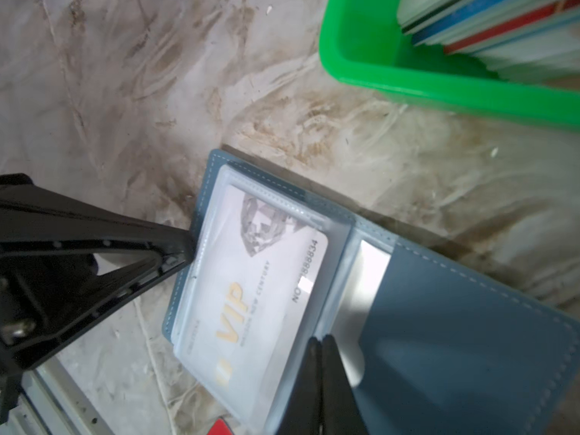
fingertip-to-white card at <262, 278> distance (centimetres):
3.5
